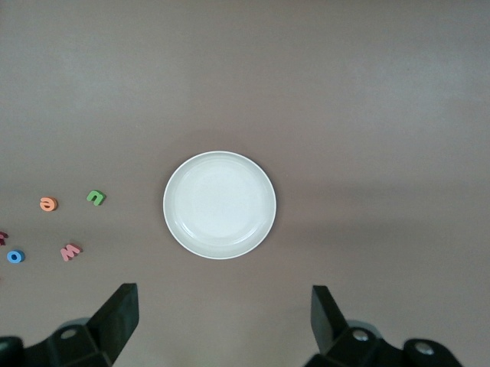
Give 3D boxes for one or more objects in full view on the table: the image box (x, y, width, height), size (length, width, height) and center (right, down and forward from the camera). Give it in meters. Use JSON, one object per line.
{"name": "white plate", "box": [163, 151, 113, 108], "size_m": [0.194, 0.192, 0.019], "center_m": [-0.045, 0.041, 0.536]}

